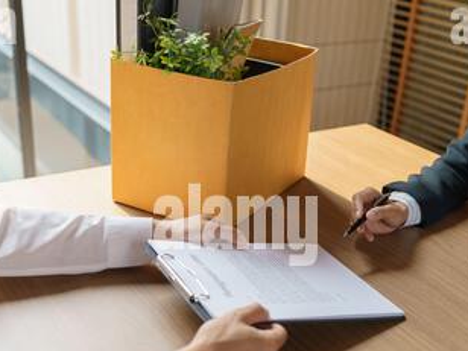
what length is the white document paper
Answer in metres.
0.33 m

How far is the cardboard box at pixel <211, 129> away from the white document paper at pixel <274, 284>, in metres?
0.25 m

